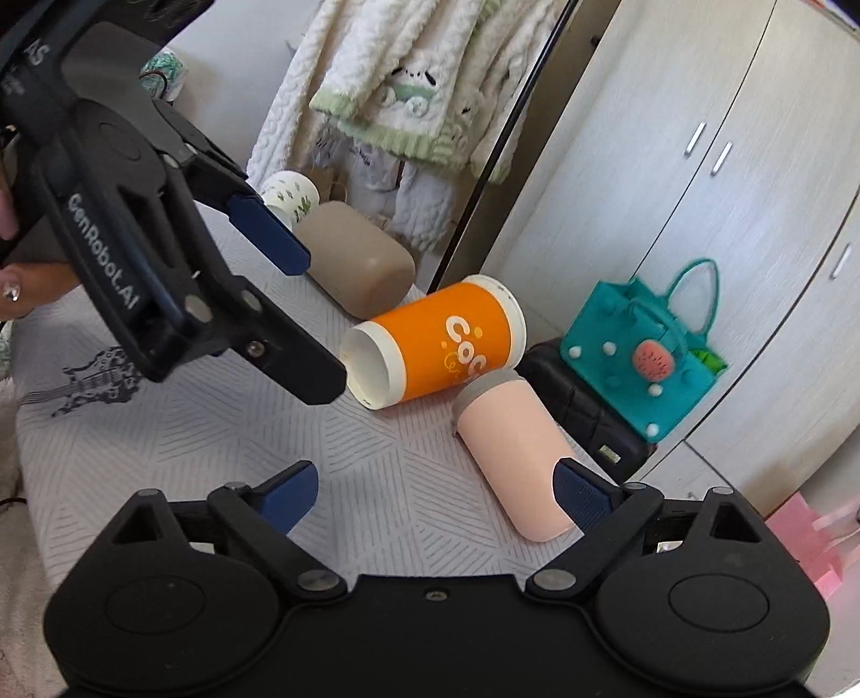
### If a plate must go to the right of both the pale pink tumbler and the beige cup seen at (356, 262) in the image, which one must it go beside, the beige cup seen at (356, 262) or the pale pink tumbler?
The pale pink tumbler

### Name the side of the beige cup seen at (356, 262) where the pale pink tumbler is, left or right.
Right

### If the photo were read like a map with north at the top, which of the beige cup seen at (356, 262) or the pale pink tumbler would be further south?
The pale pink tumbler

